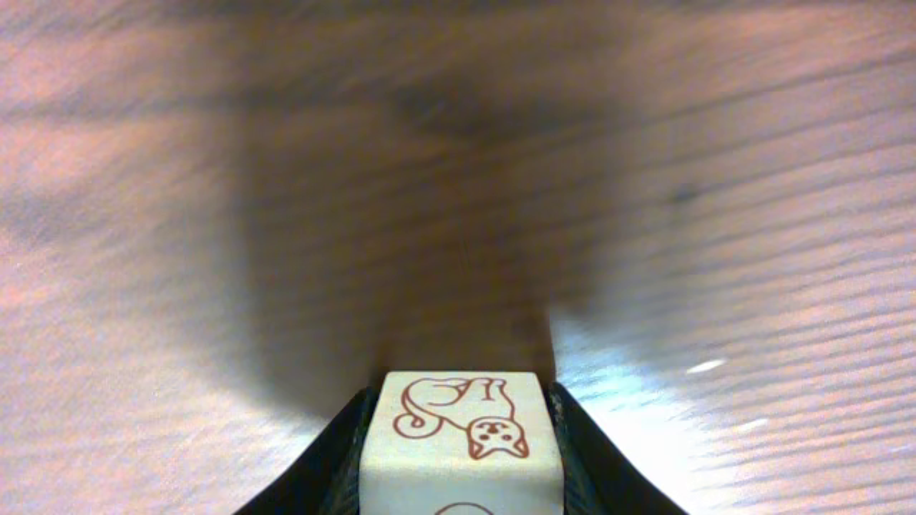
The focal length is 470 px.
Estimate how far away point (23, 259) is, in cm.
9.2
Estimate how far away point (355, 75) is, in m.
0.081
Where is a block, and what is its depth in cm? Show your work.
Pixel: (460, 458)
Edges: (365, 443), (556, 443)
Size in pixels = 556 − 365 = 191 px
True size ≈ 3.0 cm
Distance = focal length × true size ÷ size in pixels = 470 × 3.0 ÷ 191 = 7.4 cm
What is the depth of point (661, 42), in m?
0.079
